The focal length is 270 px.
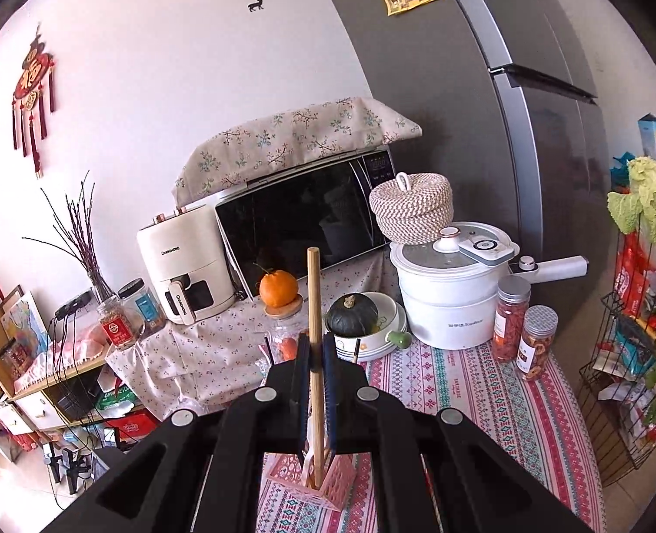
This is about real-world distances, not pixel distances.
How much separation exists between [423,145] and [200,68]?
2.654 feet

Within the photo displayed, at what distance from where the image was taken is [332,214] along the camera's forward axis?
2.123 ft

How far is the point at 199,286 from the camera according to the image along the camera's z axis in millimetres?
644

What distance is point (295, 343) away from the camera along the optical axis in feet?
1.879

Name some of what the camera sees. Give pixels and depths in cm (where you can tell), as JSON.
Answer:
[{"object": "basket", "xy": [318, 483]}, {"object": "wooden chopstick", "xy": [315, 337], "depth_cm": 12.6}]

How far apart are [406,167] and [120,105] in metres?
1.036

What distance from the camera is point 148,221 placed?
2.557ft

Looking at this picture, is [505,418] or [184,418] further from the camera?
[505,418]

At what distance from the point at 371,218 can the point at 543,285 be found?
0.493 metres

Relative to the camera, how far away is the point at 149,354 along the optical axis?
612mm

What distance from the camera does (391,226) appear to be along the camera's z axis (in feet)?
1.623

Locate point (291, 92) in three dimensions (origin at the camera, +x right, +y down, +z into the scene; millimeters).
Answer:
(-123, -613, 793)

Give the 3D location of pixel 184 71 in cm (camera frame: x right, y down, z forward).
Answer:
(-49.6, -69.8, 65.7)

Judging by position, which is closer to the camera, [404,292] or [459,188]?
[404,292]

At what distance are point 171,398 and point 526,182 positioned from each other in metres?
1.131

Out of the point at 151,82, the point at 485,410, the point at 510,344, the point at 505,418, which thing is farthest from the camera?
the point at 151,82

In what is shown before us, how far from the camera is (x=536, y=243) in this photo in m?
0.476

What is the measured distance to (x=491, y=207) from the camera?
1.917 feet
